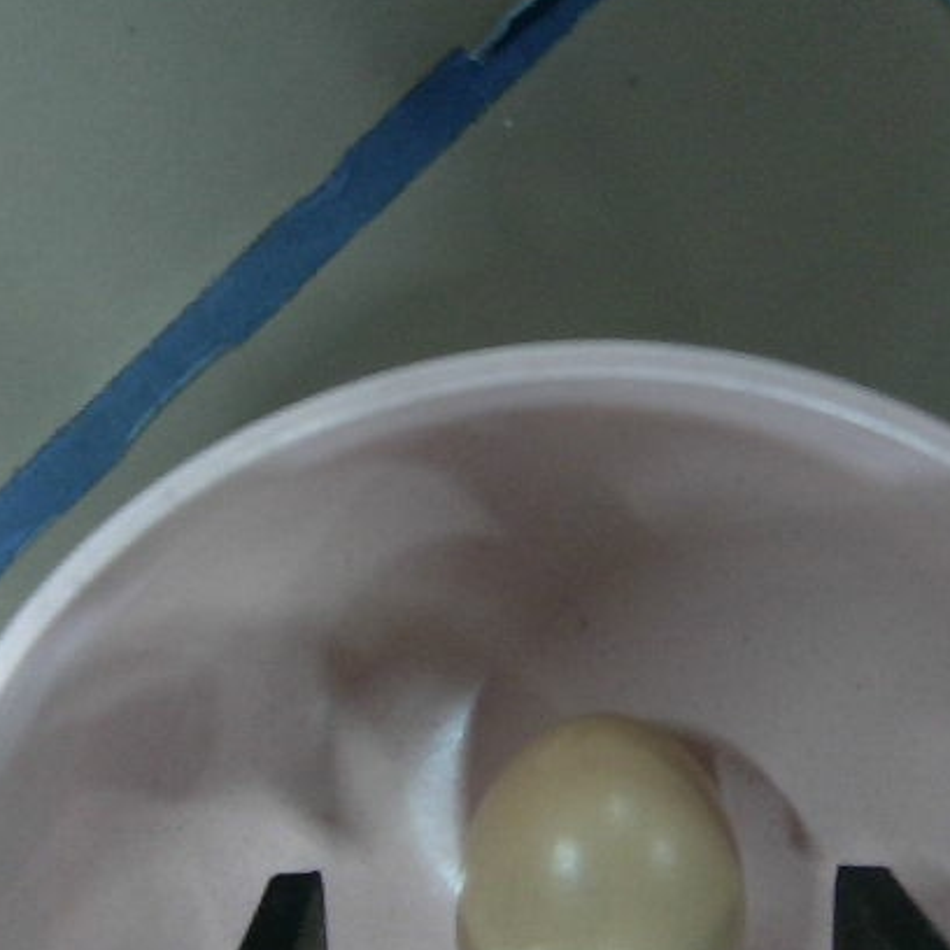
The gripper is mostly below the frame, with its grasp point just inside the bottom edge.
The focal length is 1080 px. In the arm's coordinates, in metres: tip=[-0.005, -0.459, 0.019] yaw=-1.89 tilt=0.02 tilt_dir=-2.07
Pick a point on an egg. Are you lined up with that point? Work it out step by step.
Egg: pixel (601, 902)
Going straight down, the gripper lands at: (574, 919)
Error right in the picture ≈ 0.003 m
Error up in the picture ≈ 0.005 m
Picture right, in the arm's axes = (cos(yaw), sin(yaw)) = (cos(-1.89), sin(-1.89)) = (-0.314, -0.949)
Picture up, in the arm's axes = (-sin(yaw), cos(yaw)) = (0.949, -0.314)
Move = error right · picture right + error up · picture up = 0.003 · (-0.314, -0.949) + 0.005 · (0.949, -0.314) = (0.004, -0.004) m
Target = tip + move = (-0.005, -0.459) + (0.004, -0.004) = (-0.001, -0.463) m
Distance to move = √(0.004² + (-0.004)²) = 0.006 m
Lined up (within 0.02 m)? 0.006 < 0.02, so yes
